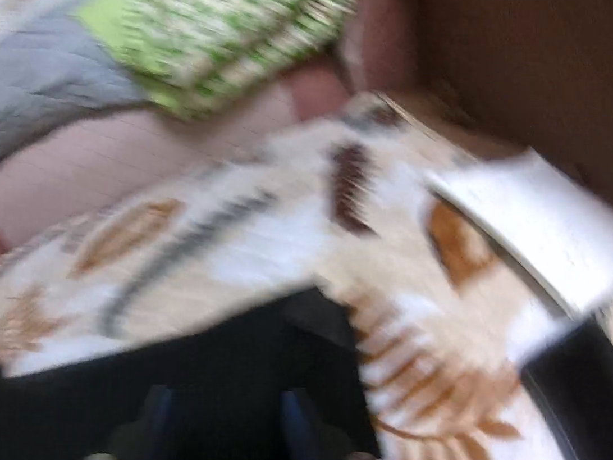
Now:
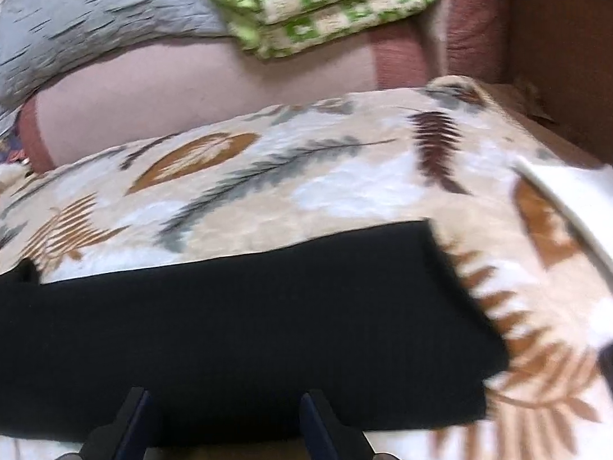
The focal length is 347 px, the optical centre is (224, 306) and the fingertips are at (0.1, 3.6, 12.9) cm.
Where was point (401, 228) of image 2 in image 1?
[296, 298]
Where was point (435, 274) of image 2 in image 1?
[326, 337]
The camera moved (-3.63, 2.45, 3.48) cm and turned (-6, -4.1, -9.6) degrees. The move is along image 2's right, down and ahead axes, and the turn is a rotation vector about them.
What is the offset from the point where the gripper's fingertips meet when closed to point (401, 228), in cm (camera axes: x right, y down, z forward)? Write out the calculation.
In image 1: (296, 298)
Lens distortion: too large to triangulate
Estimated depth ≈ 17.4 cm
Right of the camera ≈ 9.9 cm
Down from the camera ≈ -4.4 cm
Offset = (right, down, depth) - fingertips = (9.9, -4.4, 17.4) - (0.1, 3.6, 12.9) = (9.8, -8.0, 4.5) cm
Between the fingers? no
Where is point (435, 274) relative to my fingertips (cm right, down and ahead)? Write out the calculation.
In image 1: (326, 337)
Lens distortion: too large to triangulate
Estimated depth ≈ 15.0 cm
Right of the camera ≈ 10.5 cm
Down from the camera ≈ -1.6 cm
Offset = (right, down, depth) - fingertips = (10.5, -1.6, 15.0) - (0.1, 3.6, 12.9) = (10.4, -5.2, 2.1) cm
Between the fingers? no
